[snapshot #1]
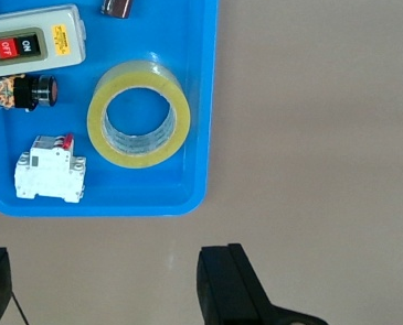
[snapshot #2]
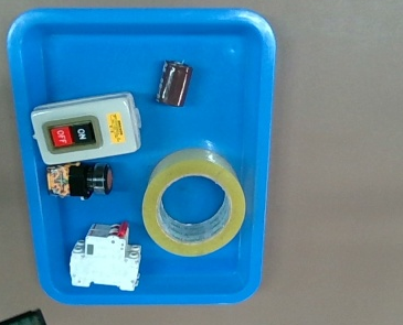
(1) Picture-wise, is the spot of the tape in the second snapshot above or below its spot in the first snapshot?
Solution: below
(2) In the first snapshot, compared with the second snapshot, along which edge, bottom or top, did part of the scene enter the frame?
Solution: bottom
